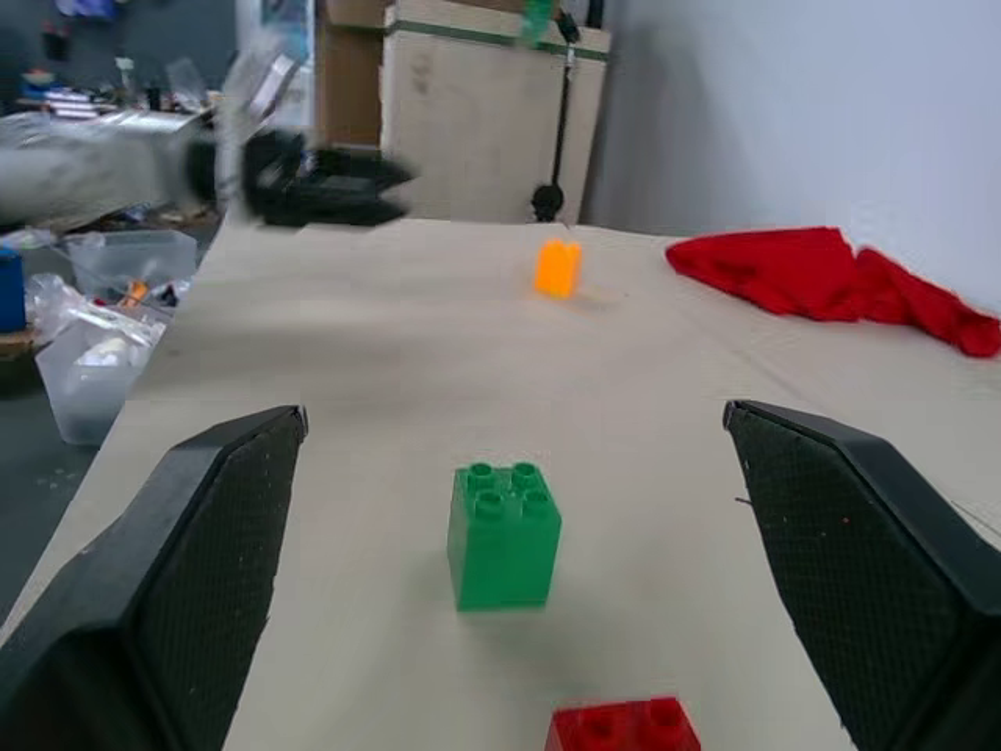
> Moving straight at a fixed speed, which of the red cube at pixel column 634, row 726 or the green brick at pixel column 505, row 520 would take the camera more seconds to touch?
the green brick
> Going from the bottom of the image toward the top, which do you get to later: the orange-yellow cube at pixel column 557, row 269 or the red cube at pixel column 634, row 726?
the orange-yellow cube
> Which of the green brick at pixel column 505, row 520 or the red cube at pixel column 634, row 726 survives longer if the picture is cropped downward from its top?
the red cube
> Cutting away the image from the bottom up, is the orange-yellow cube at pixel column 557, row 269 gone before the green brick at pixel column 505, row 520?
no
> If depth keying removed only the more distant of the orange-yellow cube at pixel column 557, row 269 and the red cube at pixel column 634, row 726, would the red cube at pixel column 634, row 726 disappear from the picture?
no
